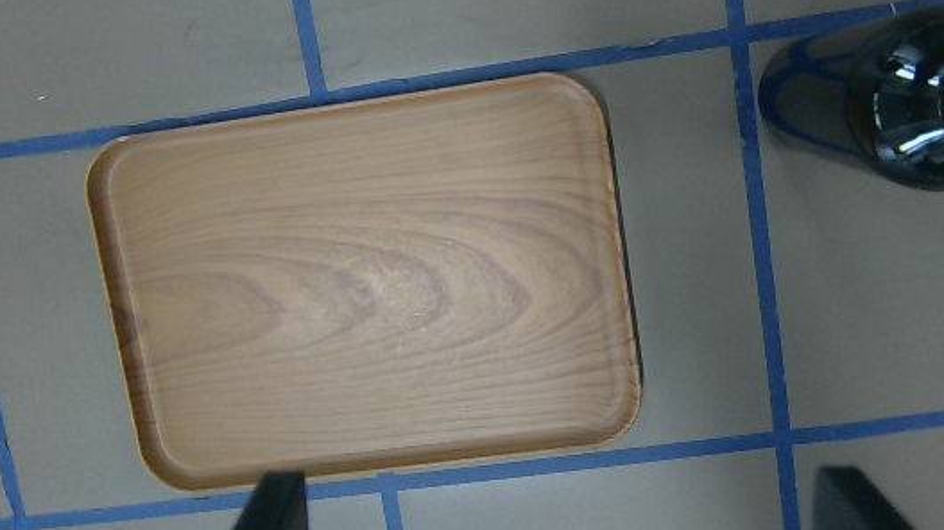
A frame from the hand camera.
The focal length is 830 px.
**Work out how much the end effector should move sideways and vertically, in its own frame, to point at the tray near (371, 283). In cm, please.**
Left by 8.4 centimetres, then down by 3.3 centimetres

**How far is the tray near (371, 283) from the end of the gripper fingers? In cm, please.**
~34.6 centimetres

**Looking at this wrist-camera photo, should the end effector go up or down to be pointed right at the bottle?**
Up

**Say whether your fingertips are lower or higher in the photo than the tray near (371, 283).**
Lower

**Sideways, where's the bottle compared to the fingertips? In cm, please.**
Right by 14.7 centimetres

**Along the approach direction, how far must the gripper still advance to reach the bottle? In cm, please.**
~14.6 centimetres

